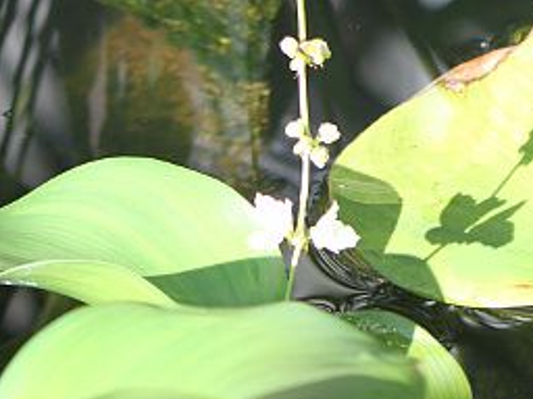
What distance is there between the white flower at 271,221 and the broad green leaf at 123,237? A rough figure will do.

~8cm.

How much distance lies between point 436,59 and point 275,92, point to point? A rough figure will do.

~11cm.

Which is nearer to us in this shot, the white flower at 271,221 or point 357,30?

The white flower at 271,221.

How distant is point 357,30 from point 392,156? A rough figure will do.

~19cm.

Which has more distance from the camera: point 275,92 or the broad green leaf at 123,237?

Point 275,92.

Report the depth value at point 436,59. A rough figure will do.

~146cm.

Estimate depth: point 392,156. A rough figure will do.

~131cm.

